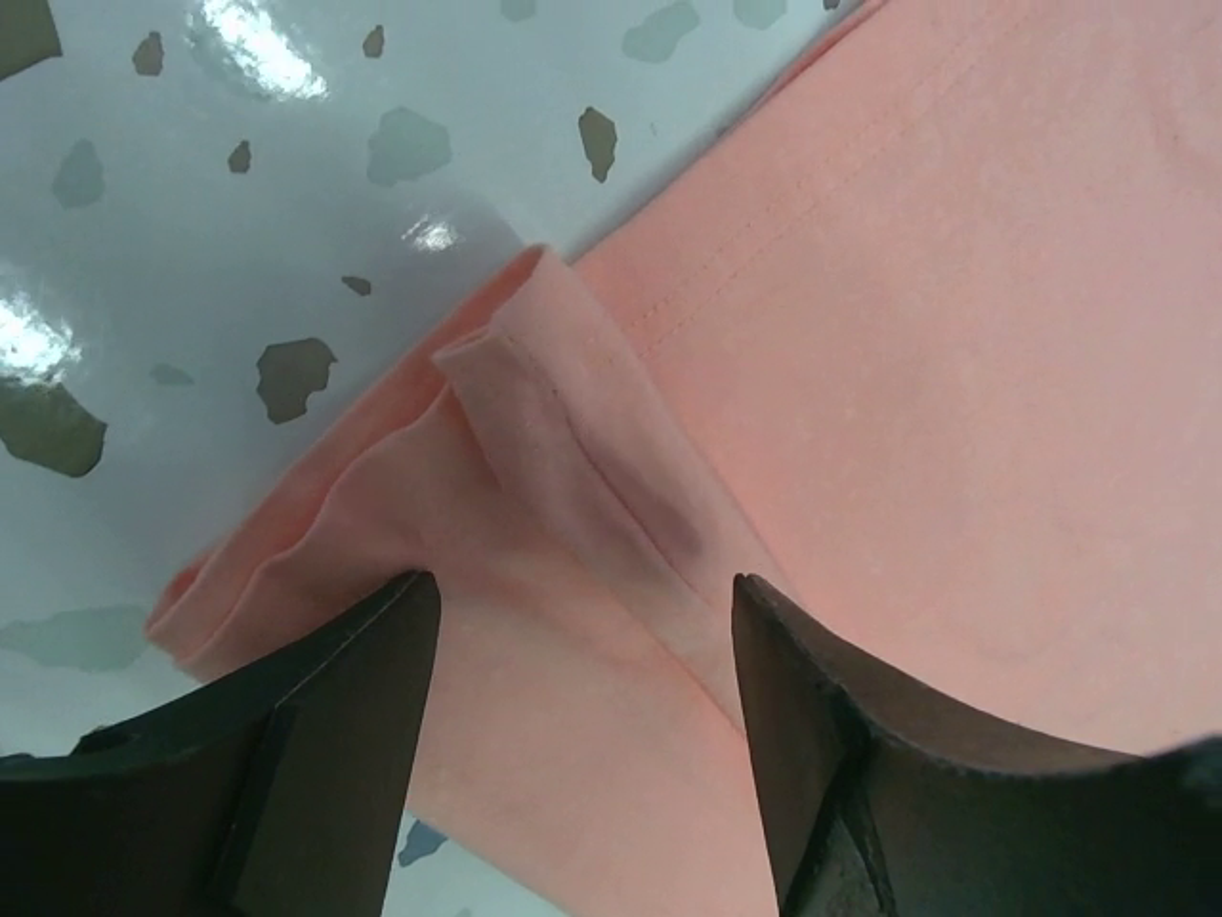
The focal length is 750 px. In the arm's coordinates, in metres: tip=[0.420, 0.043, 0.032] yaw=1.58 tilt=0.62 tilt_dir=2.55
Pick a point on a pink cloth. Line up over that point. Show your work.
Pink cloth: pixel (892, 367)
Going straight down, the gripper lands at: (559, 556)
Error right in the image ≈ 0.090 m
Error up in the image ≈ 0.033 m
Image right, in the arm's axes = (cos(yaw), sin(yaw)) = (cos(1.58), sin(1.58)) = (-0.009, 1.000)
Image up, in the arm's axes = (-sin(yaw), cos(yaw)) = (-1.000, -0.009)
Move = error right × image right + error up × image up = 0.090 × (-0.009, 1.000) + 0.033 × (-1.000, -0.009) = (-0.034, 0.090) m
Goal = tip + move = (0.420, 0.043) + (-0.034, 0.090) = (0.386, 0.133) m
Length of the move = √((-0.034)² + 0.090²) = 0.096 m
Lined up before moving (within 0.02 m)? 0.096 ≥ 0.02, so no
